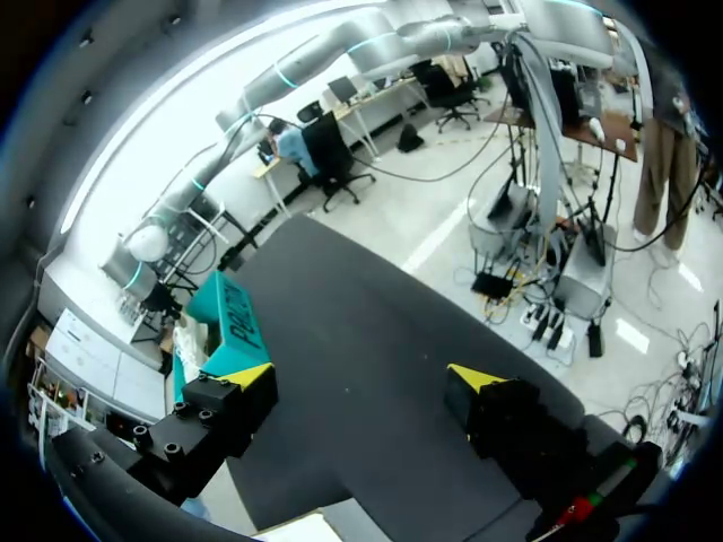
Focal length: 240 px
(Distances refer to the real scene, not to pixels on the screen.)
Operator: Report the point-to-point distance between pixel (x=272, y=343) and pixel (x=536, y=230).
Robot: 44.8 inches
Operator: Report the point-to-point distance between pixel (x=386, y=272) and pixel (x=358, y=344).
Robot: 7.4 inches
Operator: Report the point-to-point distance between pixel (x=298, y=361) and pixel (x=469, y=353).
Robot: 15.0 inches
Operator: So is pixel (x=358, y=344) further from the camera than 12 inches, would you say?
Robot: yep
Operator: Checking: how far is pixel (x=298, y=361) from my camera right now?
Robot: 21.0 inches
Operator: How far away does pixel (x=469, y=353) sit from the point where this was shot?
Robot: 14.6 inches
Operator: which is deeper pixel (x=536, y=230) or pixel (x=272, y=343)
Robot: pixel (x=536, y=230)
